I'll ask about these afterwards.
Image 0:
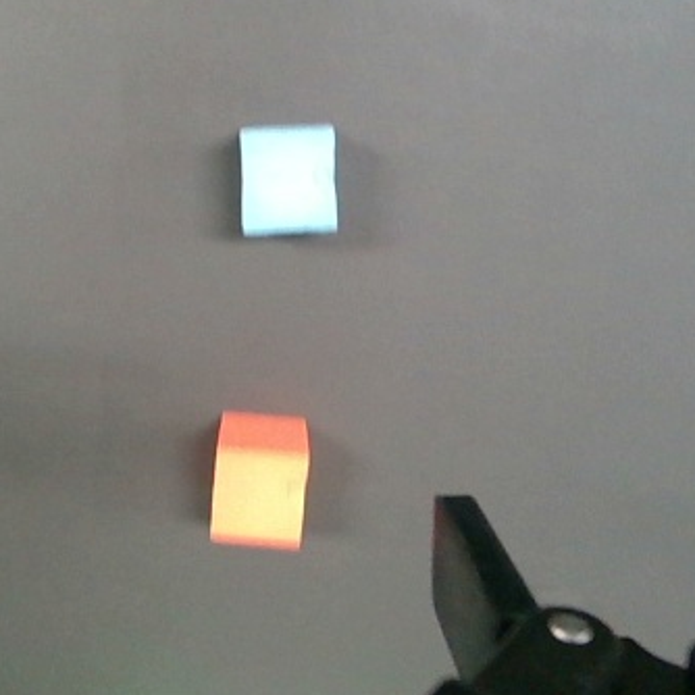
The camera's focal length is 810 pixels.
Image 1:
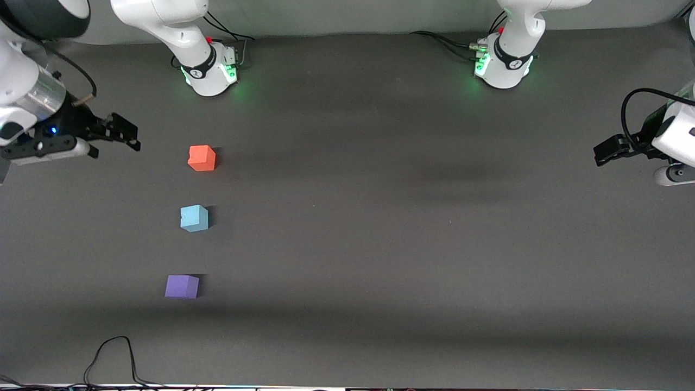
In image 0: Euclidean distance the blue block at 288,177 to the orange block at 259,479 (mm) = 196
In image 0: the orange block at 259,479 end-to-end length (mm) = 87
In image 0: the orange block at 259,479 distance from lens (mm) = 522
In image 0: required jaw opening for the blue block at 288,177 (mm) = 61
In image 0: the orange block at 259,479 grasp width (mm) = 61
